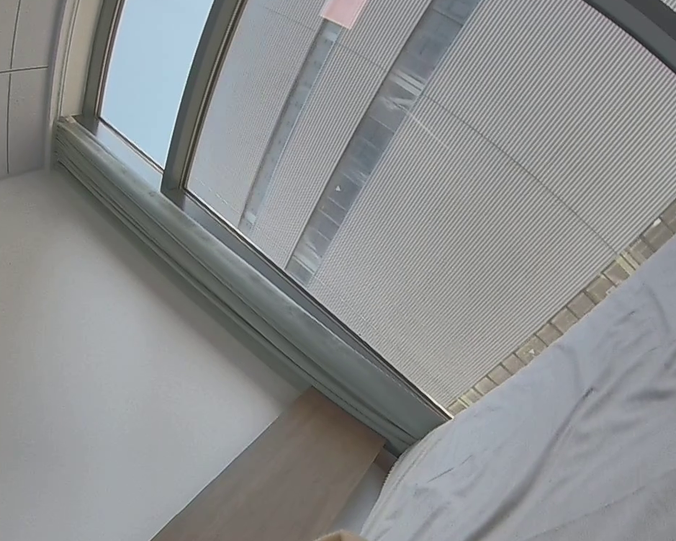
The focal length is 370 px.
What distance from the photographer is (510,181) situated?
1.079m

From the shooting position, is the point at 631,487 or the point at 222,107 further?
the point at 222,107

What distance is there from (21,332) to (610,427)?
72.00 inches

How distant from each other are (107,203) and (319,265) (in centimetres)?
117.3

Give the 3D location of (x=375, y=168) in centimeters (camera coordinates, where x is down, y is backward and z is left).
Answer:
(-35.4, -130.1, -12.6)

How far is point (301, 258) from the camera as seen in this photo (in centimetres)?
157.6

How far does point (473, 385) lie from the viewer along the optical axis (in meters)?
1.298

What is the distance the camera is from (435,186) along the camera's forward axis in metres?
1.208

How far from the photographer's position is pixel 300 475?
1.161m

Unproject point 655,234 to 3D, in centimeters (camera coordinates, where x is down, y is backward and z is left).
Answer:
(-15.0, -87.2, -89.4)

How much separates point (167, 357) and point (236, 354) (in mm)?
295

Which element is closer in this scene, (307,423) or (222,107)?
(307,423)

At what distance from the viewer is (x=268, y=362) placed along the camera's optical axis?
62.16 inches

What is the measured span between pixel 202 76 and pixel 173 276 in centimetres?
88.9

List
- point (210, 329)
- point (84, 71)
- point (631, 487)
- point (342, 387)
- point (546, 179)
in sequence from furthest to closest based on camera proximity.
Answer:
point (84, 71)
point (210, 329)
point (342, 387)
point (546, 179)
point (631, 487)

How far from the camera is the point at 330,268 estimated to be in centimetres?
151.0

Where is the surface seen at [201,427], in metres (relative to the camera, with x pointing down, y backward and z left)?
(0.546, -1.226, 0.504)

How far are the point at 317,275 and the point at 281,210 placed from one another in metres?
0.305

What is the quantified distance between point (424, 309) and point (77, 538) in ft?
4.456

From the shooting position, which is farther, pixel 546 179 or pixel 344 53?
pixel 344 53

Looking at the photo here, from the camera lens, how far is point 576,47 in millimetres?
879

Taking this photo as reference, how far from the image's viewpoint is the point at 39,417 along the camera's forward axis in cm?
99.8

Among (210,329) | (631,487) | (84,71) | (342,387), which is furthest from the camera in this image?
(84,71)
